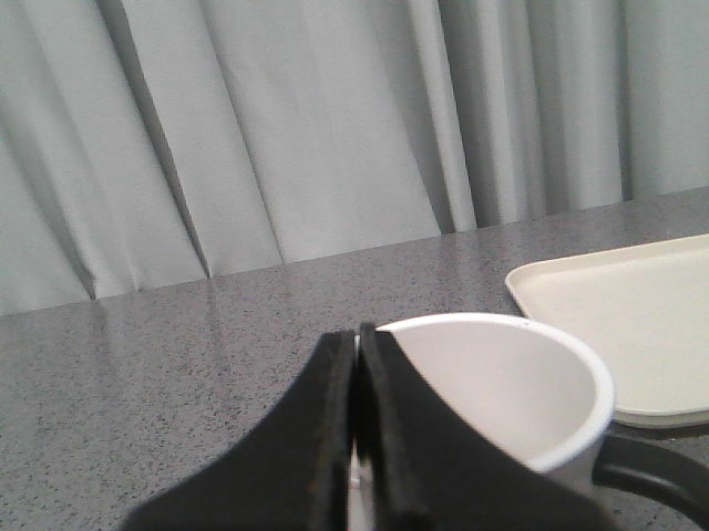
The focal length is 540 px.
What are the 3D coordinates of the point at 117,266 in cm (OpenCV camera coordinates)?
(-27.9, 3.0, 64.2)

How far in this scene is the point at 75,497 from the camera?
0.944ft

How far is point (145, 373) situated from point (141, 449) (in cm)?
11.0

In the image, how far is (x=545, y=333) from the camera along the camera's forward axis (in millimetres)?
176

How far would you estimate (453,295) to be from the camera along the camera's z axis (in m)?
0.45

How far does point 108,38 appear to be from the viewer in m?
0.56

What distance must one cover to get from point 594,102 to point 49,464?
60.2cm

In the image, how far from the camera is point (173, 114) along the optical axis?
57.6 cm

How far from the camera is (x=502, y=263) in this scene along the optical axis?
1.656 feet

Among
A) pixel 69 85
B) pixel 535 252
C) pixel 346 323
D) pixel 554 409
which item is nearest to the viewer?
pixel 554 409

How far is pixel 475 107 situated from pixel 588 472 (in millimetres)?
558

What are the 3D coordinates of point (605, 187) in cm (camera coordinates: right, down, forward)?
(29.2, -6.2, 63.8)

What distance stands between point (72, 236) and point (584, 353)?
0.62 metres

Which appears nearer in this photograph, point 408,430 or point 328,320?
point 408,430

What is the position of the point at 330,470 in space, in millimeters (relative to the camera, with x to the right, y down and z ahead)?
(-3, 29, 68)

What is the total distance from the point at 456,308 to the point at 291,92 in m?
0.32

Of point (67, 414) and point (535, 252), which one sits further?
point (535, 252)

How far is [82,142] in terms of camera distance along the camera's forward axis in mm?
589

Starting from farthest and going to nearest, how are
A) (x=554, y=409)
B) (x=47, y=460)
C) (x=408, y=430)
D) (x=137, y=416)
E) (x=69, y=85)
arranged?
(x=69, y=85), (x=137, y=416), (x=47, y=460), (x=554, y=409), (x=408, y=430)

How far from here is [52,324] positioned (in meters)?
0.58

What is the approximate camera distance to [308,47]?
1.899ft

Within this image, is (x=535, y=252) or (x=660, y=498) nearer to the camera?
(x=660, y=498)

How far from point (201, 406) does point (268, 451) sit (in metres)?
0.31
